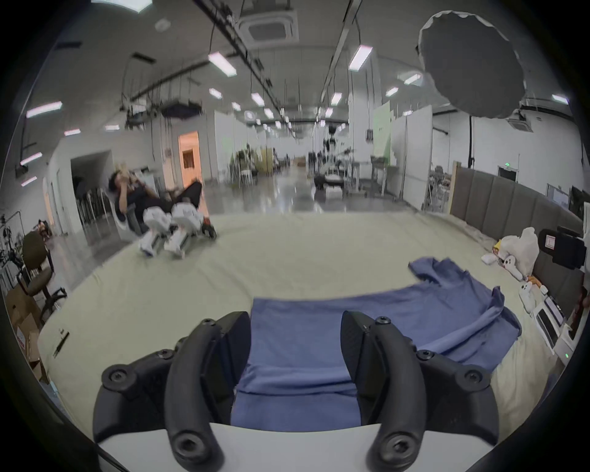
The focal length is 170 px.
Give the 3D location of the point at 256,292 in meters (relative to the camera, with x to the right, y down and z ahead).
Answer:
(-0.096, 0.139, 0.408)

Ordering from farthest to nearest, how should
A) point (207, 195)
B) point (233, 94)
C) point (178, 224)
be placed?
point (233, 94), point (207, 195), point (178, 224)

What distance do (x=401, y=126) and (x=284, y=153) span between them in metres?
4.828

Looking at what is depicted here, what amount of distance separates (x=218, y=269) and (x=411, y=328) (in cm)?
53.2

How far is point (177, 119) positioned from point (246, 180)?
4379mm

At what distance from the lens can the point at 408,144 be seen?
8.298 feet

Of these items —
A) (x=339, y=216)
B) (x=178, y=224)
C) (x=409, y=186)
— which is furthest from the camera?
(x=409, y=186)

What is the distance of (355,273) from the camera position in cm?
46.1

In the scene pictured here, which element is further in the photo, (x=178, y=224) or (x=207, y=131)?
(x=207, y=131)

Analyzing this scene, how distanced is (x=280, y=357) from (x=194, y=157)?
7.698 m

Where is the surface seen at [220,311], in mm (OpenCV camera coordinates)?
(-169, 169, 347)

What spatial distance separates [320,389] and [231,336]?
0.226 m

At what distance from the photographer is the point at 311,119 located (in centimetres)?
627.1

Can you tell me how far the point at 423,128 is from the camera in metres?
1.925

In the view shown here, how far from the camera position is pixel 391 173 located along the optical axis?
136.83 inches

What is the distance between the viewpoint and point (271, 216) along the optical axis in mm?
925

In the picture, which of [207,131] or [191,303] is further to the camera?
[207,131]

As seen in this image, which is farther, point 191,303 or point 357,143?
point 357,143

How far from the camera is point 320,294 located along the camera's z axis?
0.396 m

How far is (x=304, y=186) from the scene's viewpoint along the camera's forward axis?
15.117 ft

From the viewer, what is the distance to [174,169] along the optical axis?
18.576ft

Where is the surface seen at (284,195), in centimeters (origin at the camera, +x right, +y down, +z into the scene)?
(-23.5, -89.3, 376.1)

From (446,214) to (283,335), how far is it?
1282 mm
